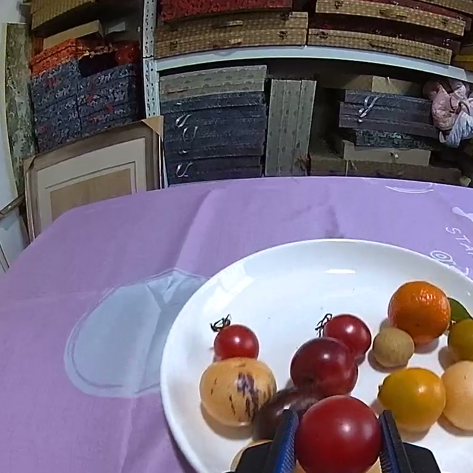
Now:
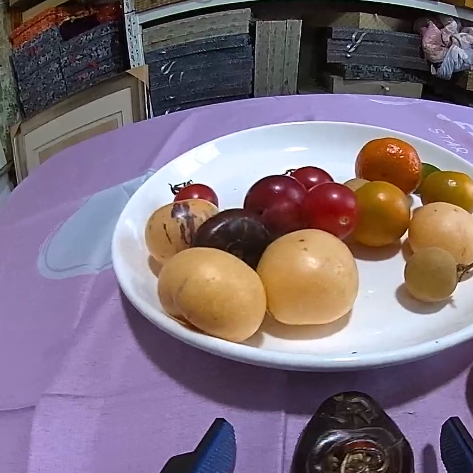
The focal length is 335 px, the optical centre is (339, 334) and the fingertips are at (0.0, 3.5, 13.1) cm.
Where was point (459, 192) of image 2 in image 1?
out of view
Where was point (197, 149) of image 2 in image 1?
[229, 272]
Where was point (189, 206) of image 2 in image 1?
[253, 378]
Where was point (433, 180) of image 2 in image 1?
[461, 330]
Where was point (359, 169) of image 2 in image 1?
[393, 315]
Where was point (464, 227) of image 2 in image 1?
out of view
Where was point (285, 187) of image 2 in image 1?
[332, 355]
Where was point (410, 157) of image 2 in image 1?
[440, 303]
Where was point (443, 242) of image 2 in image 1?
[470, 406]
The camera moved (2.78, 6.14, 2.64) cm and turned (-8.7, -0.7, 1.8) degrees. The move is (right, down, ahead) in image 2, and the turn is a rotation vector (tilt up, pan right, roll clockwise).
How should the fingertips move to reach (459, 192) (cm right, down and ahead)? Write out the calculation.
Match in image 1: out of view, so can't triangulate
Depth by eye ≈ 18.8 cm
Right of the camera ≈ 7.6 cm
Down from the camera ≈ -9.0 cm
Offset = (right, down, depth) - fingertips = (7.6, -9.0, 18.8) - (0.0, 3.5, 13.1) = (7.6, -12.5, 5.7) cm
Would the fingertips close on that exact spot? no
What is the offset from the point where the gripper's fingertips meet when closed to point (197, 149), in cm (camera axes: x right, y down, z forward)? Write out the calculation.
Match in image 1: (229, 272)
Lens distortion: too large to triangulate
Depth by eye ≈ 22.5 cm
Right of the camera ≈ -11.5 cm
Down from the camera ≈ -15.1 cm
Offset = (right, down, depth) - fingertips = (-11.5, -15.1, 22.5) - (0.0, 3.5, 13.1) = (-11.5, -18.6, 9.4) cm
Would the fingertips close on that exact spot? no
